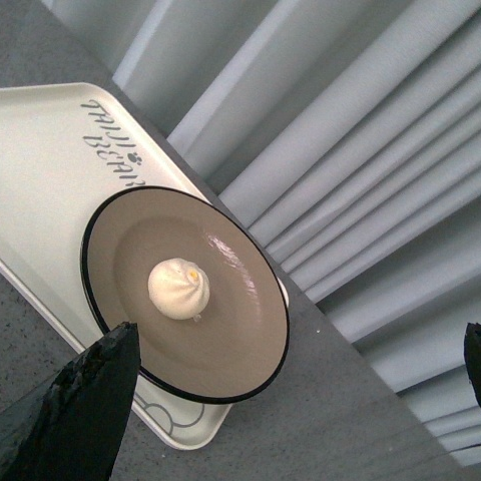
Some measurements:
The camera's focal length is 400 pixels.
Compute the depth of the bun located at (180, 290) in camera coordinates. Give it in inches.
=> Roughly 12.9 inches.
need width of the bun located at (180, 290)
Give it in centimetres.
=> About 5.1 centimetres, judging by the image.
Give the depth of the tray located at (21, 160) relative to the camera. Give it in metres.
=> It's 0.366 metres away.
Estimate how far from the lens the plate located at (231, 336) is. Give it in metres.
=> Around 0.372 metres.
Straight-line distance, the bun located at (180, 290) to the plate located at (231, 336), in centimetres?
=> The distance is about 7.6 centimetres.
